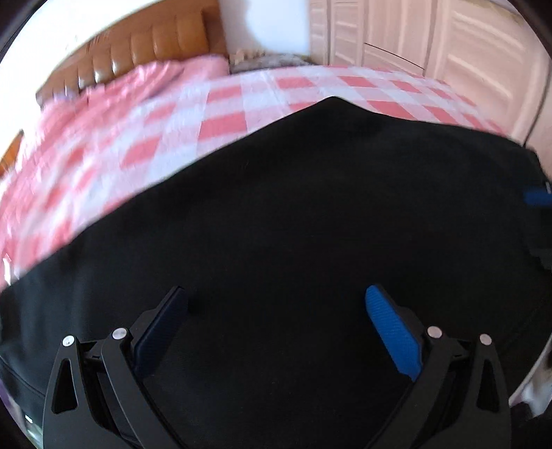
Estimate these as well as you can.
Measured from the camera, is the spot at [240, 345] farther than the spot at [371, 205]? no
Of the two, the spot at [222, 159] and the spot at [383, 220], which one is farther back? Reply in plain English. The spot at [222, 159], I'd say.
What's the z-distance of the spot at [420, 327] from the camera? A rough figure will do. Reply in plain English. Approximately 65 millimetres.
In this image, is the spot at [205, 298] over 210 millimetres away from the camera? no
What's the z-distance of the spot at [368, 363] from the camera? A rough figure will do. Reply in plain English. Estimated at 88 millimetres.
